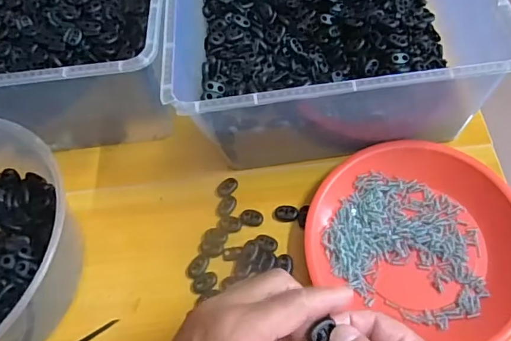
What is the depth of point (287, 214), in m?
0.46
